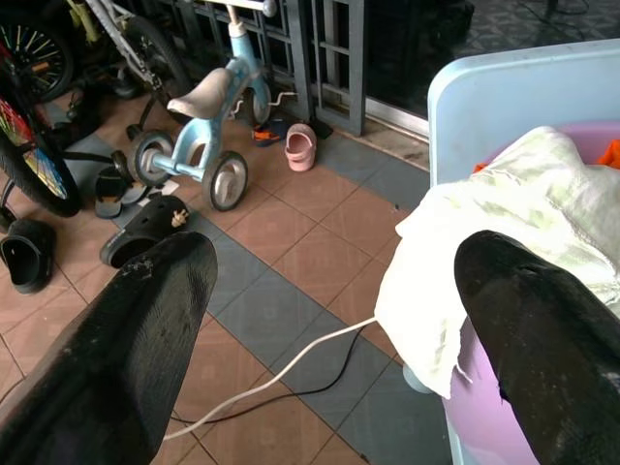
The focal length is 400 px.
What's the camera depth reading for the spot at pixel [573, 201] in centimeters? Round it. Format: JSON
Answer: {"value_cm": 25}
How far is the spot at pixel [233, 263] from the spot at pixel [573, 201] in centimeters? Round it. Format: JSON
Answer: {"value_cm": 90}
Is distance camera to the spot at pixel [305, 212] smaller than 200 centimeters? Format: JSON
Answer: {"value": true}
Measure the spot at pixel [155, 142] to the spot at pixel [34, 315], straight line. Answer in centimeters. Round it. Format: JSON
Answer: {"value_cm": 58}
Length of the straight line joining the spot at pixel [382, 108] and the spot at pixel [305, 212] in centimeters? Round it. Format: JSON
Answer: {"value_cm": 47}
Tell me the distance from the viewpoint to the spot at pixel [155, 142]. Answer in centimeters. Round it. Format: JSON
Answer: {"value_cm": 120}
